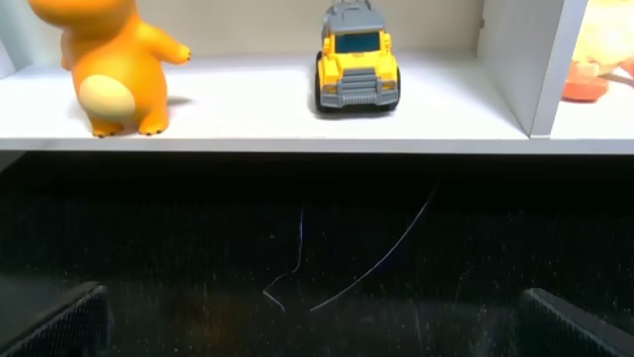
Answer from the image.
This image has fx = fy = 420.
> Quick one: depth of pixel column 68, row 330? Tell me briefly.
About 7.9 centimetres from the camera.
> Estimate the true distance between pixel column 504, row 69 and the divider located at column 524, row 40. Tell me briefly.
approx 3.7 centimetres
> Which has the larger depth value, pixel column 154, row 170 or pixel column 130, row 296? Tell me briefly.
Pixel column 154, row 170 is deeper.
